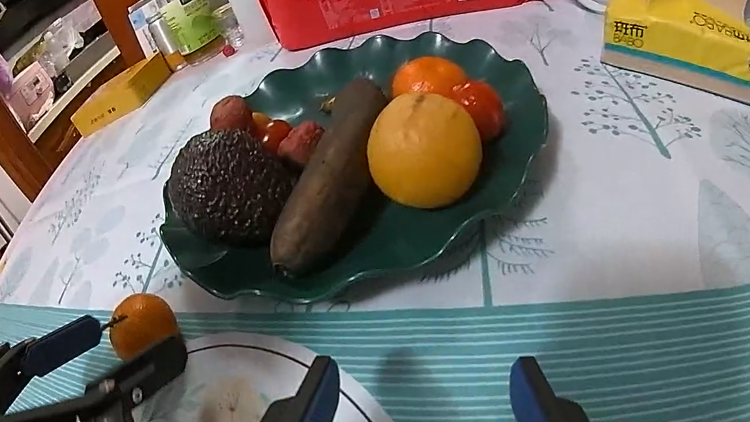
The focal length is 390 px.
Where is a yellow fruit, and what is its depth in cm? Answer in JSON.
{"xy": [424, 140], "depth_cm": 15.3}
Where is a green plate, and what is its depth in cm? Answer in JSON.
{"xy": [388, 239], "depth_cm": 17.9}
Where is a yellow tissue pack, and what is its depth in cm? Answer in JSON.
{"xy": [670, 25], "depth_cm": 20.1}
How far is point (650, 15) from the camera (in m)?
0.207
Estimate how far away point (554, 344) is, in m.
0.144
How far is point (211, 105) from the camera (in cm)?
34.3
